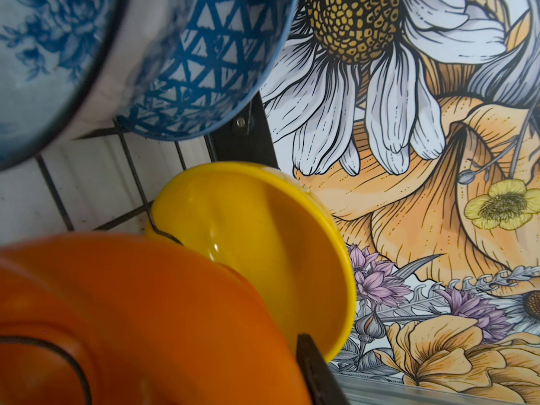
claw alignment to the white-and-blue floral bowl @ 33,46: 2.9 inches left, 3.7 inches up
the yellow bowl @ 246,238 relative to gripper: 0.2 inches left, 0.3 inches up, 2.3 inches forward
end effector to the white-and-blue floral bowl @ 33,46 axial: 1.5 inches
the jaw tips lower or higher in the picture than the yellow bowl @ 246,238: lower
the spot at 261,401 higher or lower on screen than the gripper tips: lower
